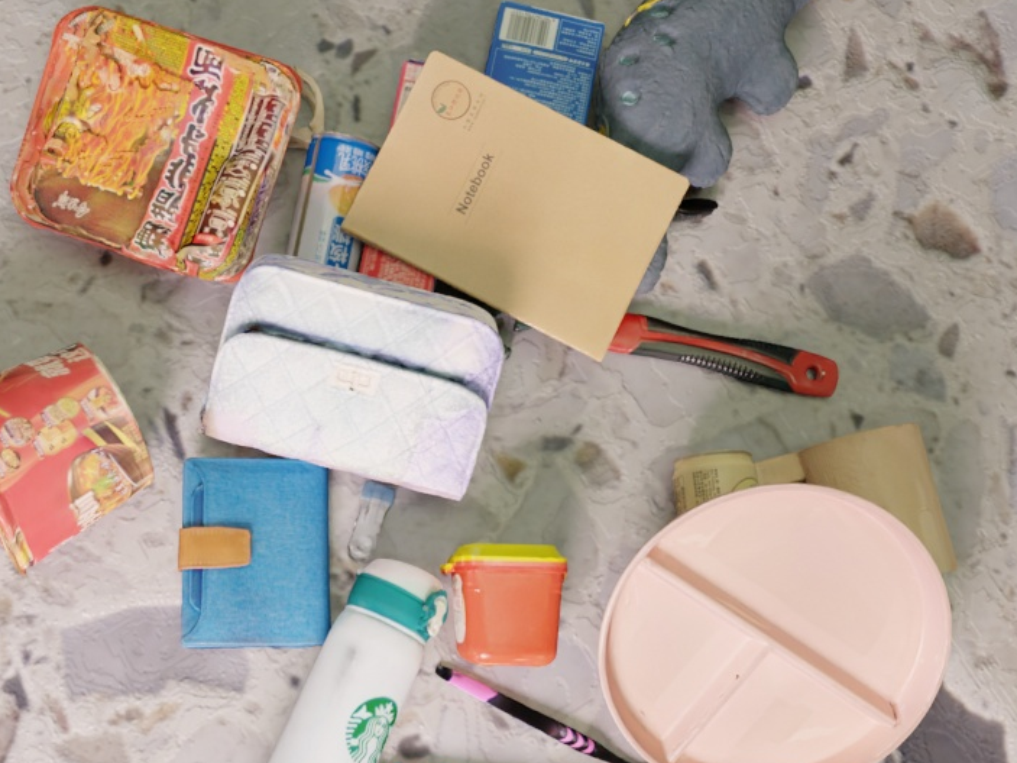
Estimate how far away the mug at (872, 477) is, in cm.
93.1
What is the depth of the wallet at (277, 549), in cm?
92.1
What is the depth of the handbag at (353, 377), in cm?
90.7
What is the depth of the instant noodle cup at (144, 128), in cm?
96.0
